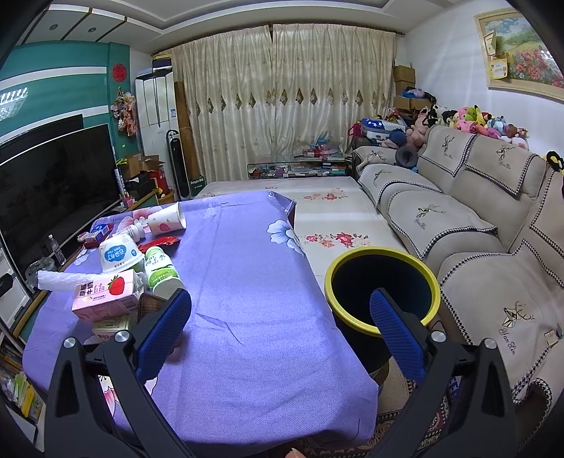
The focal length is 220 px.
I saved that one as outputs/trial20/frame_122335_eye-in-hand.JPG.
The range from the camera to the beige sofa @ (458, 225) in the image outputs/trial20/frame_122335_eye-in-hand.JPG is 82cm.
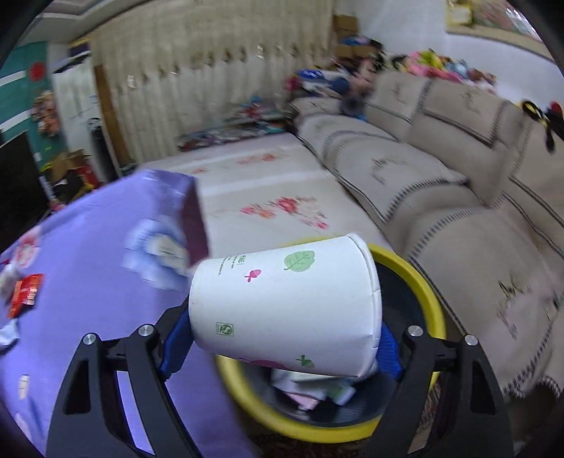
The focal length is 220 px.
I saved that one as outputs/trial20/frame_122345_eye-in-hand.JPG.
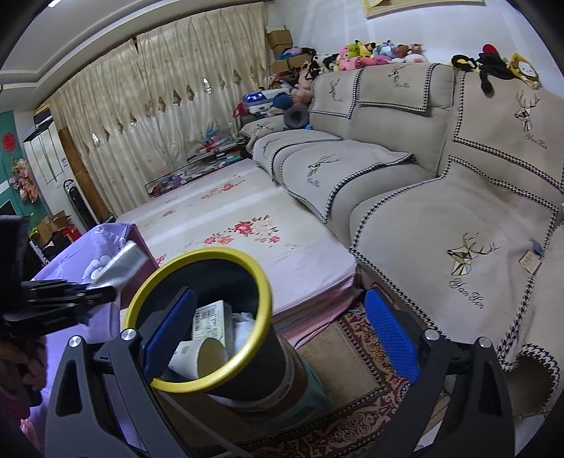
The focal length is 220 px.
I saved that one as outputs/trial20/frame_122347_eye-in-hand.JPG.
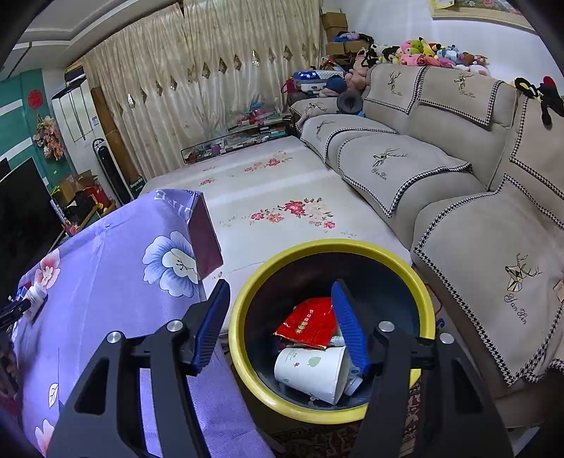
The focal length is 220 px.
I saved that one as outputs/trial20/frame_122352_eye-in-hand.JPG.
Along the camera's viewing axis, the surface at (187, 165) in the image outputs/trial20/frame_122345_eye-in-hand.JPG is 181cm out.
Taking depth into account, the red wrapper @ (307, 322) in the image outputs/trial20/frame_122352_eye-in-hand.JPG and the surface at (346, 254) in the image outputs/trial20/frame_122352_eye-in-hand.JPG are 11cm apart.
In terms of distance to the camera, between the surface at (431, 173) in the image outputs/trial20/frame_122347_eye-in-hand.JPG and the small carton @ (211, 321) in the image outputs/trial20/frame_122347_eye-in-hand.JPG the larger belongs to the surface at (431, 173) in the image outputs/trial20/frame_122347_eye-in-hand.JPG.
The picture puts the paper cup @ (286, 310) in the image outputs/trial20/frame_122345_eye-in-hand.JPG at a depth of 9cm.
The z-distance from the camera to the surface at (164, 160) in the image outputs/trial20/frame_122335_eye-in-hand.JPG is 234cm.
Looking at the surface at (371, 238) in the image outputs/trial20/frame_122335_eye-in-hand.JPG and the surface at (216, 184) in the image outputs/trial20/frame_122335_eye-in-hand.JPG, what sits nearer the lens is the surface at (371, 238) in the image outputs/trial20/frame_122335_eye-in-hand.JPG.
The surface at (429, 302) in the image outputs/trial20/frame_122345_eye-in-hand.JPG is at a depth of 18cm.
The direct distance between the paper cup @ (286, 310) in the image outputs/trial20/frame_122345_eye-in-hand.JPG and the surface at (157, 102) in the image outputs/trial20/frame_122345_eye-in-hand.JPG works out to 282cm.
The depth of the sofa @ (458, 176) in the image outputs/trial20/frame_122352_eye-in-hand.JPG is 69cm.
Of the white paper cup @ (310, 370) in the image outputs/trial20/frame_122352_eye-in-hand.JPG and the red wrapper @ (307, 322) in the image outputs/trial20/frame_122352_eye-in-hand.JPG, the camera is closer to the white paper cup.
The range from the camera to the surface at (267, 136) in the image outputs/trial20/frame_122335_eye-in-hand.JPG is 278cm.
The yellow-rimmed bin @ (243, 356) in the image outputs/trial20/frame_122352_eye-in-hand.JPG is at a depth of 19cm.
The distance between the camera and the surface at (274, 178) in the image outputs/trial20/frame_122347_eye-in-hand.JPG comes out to 156cm.
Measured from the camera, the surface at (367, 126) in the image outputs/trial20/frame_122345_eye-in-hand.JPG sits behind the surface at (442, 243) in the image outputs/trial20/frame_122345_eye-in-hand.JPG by 87cm.
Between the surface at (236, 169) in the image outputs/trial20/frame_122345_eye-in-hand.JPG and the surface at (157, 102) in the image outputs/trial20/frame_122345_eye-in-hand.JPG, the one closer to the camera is the surface at (236, 169) in the image outputs/trial20/frame_122345_eye-in-hand.JPG.
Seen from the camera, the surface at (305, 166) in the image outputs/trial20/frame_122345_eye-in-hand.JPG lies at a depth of 152cm.
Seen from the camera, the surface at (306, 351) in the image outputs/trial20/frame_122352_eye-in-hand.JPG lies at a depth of 24cm.
